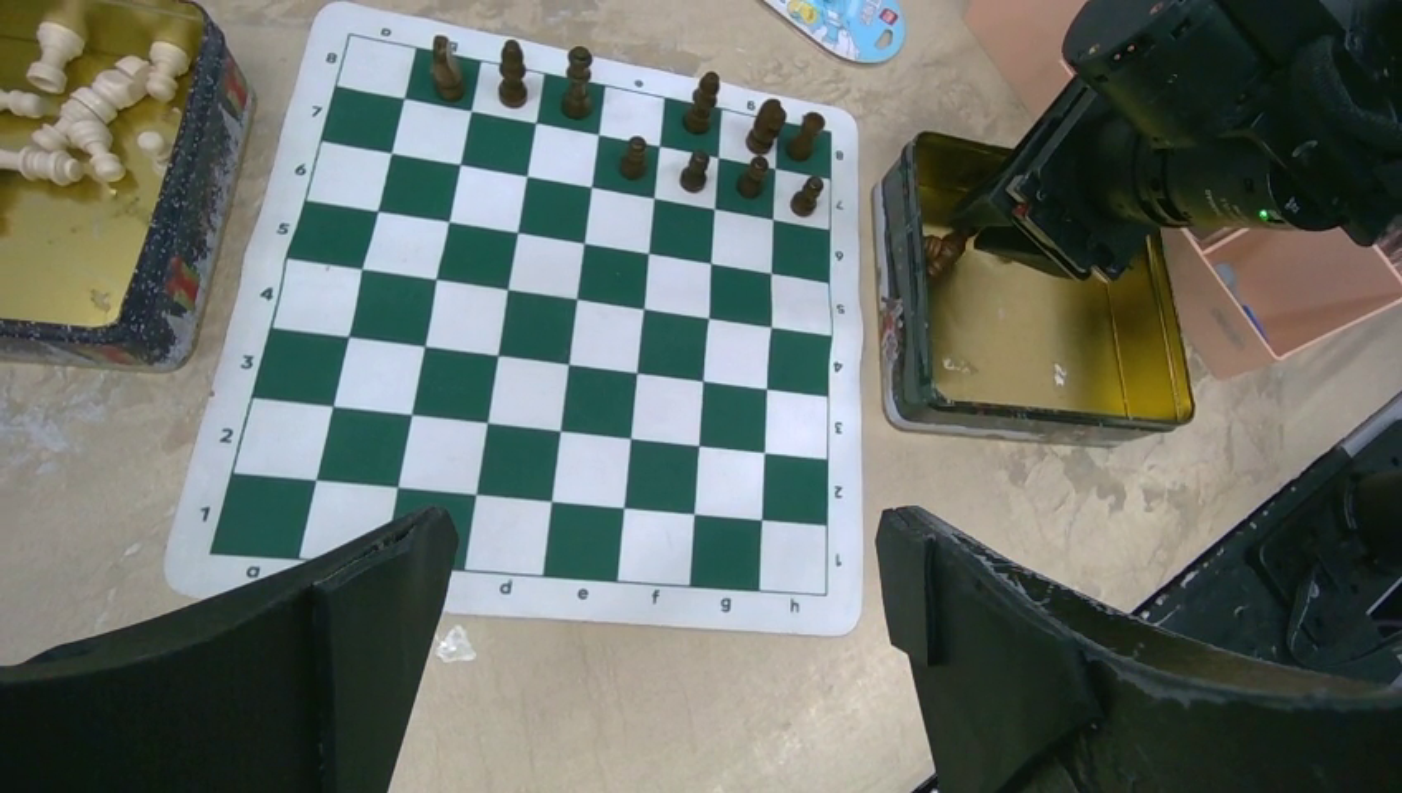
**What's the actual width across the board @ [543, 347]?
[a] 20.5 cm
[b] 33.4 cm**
b

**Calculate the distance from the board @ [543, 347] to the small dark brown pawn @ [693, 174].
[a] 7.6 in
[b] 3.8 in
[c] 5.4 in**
c

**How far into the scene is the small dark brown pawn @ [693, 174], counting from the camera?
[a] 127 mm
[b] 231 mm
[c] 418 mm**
c

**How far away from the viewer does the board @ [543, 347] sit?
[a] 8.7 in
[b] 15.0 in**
b

